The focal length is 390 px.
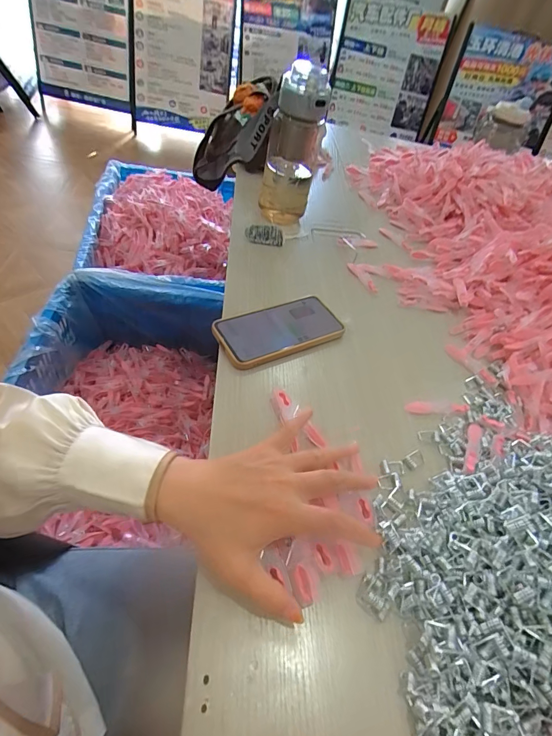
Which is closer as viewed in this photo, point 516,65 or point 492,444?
point 492,444

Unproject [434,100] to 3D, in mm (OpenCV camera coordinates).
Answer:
(926, -1560, 2276)

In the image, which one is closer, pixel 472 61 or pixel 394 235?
pixel 394 235

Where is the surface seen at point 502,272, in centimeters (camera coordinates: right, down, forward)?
(35.3, -15.0, 60.9)

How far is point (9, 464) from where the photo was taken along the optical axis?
293 millimetres

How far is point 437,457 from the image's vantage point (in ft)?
1.330

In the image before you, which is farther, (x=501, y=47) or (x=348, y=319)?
(x=501, y=47)

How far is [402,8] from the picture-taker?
2.046 m

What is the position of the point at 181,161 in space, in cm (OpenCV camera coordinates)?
(-60.4, -132.5, 249.7)

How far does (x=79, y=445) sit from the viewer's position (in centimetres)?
30.7

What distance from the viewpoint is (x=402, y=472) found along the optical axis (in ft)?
1.278

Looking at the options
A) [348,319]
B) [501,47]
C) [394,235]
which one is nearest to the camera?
[348,319]

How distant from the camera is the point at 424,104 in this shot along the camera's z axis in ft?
7.468

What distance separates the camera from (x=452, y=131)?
2137mm

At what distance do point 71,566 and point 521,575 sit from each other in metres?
0.458

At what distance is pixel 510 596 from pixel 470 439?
16.4 centimetres

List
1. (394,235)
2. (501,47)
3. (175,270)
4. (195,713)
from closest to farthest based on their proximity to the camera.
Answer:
(195,713) → (394,235) → (175,270) → (501,47)

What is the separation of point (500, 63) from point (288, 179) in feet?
7.488

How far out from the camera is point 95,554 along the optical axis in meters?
0.485

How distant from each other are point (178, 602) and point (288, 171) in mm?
603

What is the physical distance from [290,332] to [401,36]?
2.512m

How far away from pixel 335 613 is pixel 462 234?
62.8 centimetres

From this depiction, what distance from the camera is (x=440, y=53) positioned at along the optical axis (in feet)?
7.154
